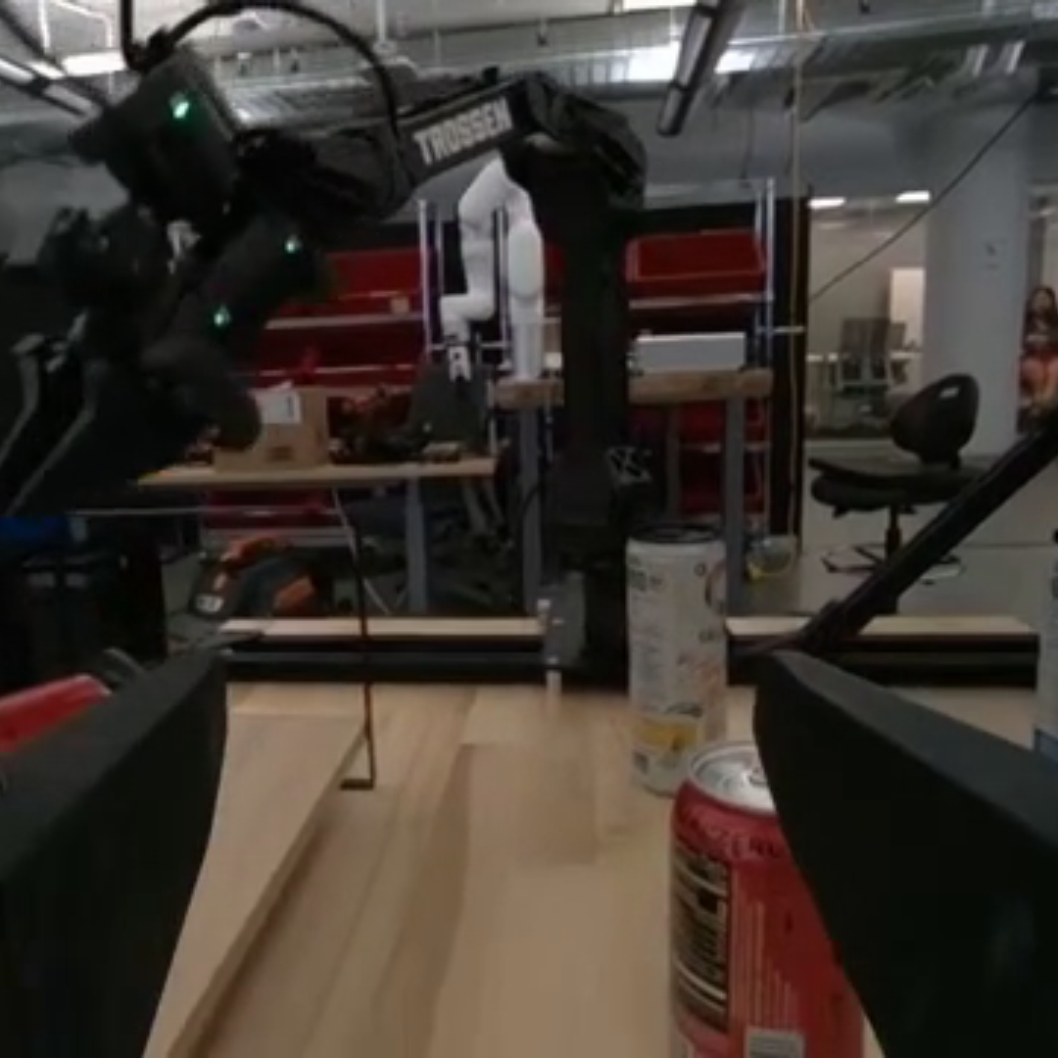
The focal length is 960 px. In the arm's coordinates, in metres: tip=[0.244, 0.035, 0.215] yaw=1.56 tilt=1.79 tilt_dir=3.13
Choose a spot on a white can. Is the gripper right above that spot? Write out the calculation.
White can: at (677, 556)
Going straight down, the gripper lands: below the picture
Offset right in the picture ≈ 0.126 m
Offset up in the picture ≈ 0.419 m
Picture right, in the arm's axes = (cos(yaw), sin(yaw)) = (cos(1.56), sin(1.56)) = (0.011, 1.000)
Picture up, in the arm's axes = (-sin(yaw), cos(yaw)) = (-1.000, 0.011)
Move = offset right × picture right + offset up × picture up = 0.126 × (0.011, 1.000) + 0.419 × (-1.000, 0.011) = (-0.418, 0.131) m
Goal = tip + move = (0.244, 0.035) + (-0.418, 0.131) = (-0.174, 0.166) m
Distance to move = √((-0.418)² + 0.131²) = 0.438 m
Lined up (within 0.02 m)? 0.438 ≥ 0.02, so no
